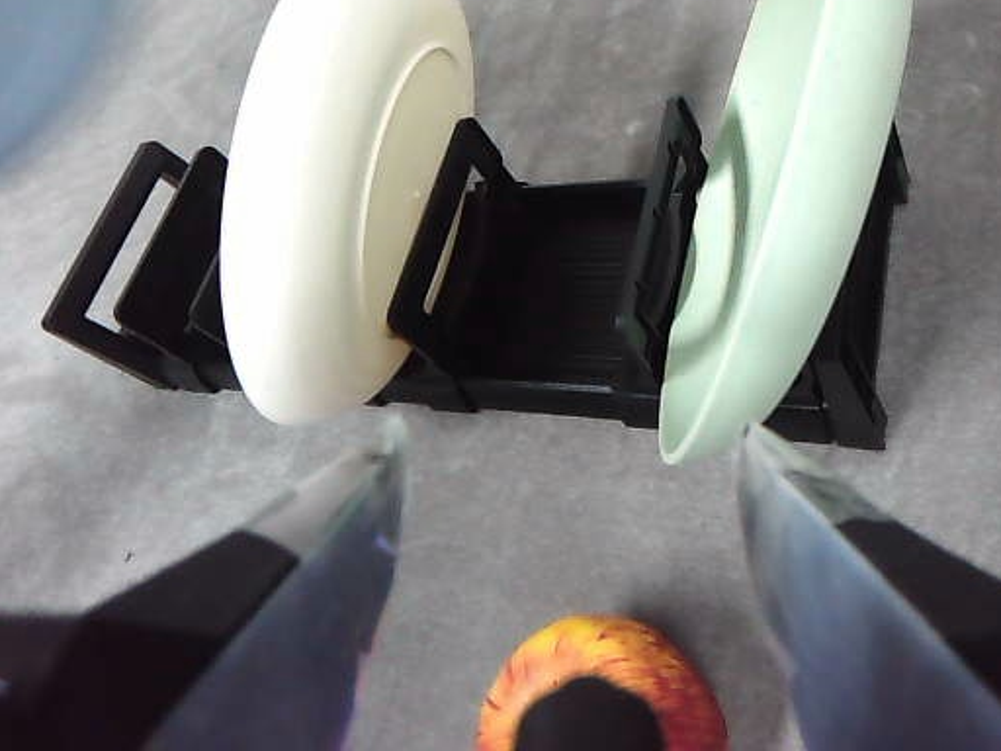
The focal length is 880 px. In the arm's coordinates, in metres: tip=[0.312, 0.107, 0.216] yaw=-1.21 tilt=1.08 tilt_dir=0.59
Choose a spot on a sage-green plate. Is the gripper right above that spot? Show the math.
Sage-green plate: pixel (814, 94)
Where the gripper would land: (818, 721)
Gap right in the image: about 0.046 m
Gap up in the image: about 0.085 m
Image right, in the arm's axes = (cos(yaw), sin(yaw)) = (cos(-1.21), sin(-1.21)) = (0.353, -0.936)
Image up, in the arm's axes = (-sin(yaw), cos(yaw)) = (0.936, 0.353)
Move = gap right * image right + gap up * image up = 0.046 * (0.353, -0.936) + 0.085 * (0.936, 0.353) = (0.096, -0.013) m
Goal = tip + move = (0.312, 0.107) + (0.096, -0.013) = (0.408, 0.094) m
Distance to move = sqrt(0.096^2 + (-0.013)^2) = 0.097 m
Lined up (within 0.02 m)? 0.097 >= 0.02, so no
